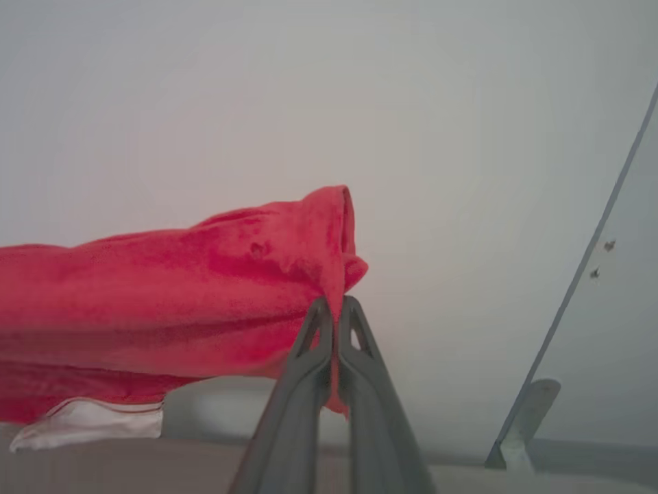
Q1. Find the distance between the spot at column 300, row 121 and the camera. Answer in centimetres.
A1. 26.4 cm

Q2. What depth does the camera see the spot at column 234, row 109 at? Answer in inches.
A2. 10.2 in

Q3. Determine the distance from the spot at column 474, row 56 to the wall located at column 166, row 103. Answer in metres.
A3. 0.233 m

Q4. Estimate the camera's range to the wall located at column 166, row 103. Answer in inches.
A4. 10.1 in

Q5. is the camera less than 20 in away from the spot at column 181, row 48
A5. Yes

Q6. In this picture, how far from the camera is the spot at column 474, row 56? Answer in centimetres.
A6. 24.3 cm

